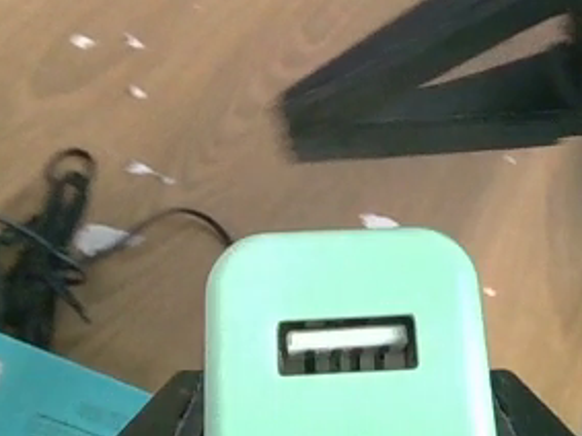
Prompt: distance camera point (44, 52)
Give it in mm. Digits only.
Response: 328

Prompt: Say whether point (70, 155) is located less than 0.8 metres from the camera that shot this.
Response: yes

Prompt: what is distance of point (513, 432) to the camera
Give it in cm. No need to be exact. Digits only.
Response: 8

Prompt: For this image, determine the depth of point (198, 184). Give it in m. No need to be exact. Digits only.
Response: 0.33

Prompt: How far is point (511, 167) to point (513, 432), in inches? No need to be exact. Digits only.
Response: 14

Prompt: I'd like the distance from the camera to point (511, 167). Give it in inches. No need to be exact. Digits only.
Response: 16

